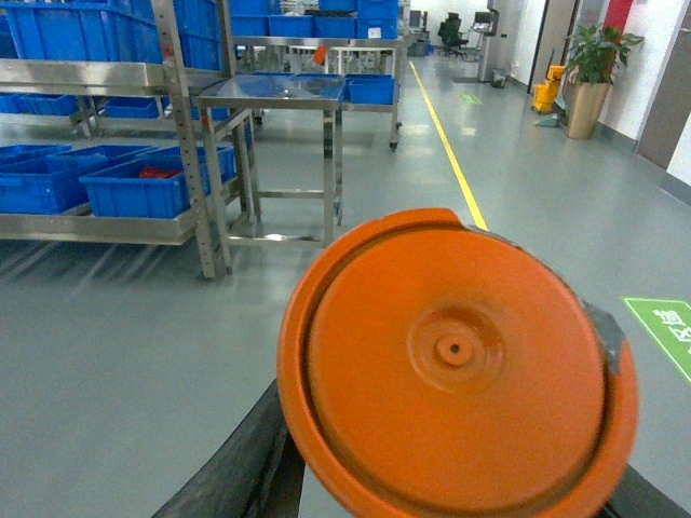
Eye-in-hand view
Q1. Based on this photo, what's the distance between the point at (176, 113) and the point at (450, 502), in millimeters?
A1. about 1718 millimeters

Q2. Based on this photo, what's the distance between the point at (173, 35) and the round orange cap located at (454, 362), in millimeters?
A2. about 1696 millimeters

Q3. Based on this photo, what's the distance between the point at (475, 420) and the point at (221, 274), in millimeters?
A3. about 2047 millimeters

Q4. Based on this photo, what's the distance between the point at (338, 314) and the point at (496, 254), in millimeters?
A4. about 26 millimeters

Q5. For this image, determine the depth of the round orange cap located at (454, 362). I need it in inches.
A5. about 2.6 inches

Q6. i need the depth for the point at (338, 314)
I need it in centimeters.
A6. about 6.7 centimeters

